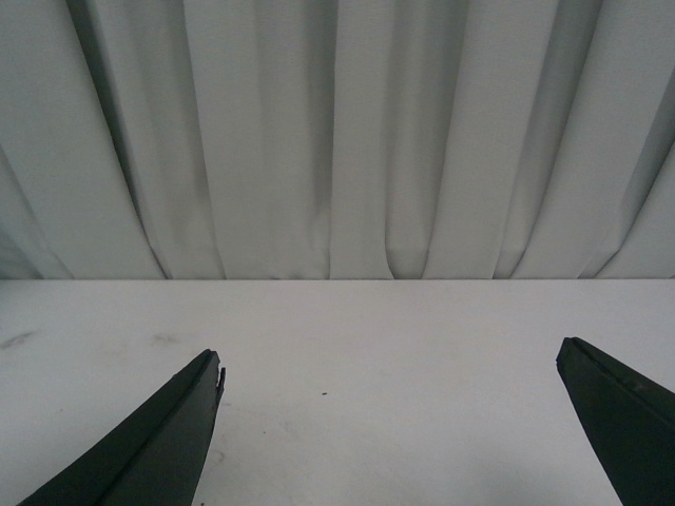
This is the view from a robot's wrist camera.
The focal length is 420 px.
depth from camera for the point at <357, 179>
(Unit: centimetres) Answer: 46.9 cm.
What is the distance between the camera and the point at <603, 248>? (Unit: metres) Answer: 0.557 m.
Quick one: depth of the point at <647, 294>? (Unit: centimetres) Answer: 56.6 cm.
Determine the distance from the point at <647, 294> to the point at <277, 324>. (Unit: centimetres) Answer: 49.7 cm.
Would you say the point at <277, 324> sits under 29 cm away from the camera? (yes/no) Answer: No.
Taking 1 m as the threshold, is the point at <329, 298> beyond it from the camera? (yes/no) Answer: No.
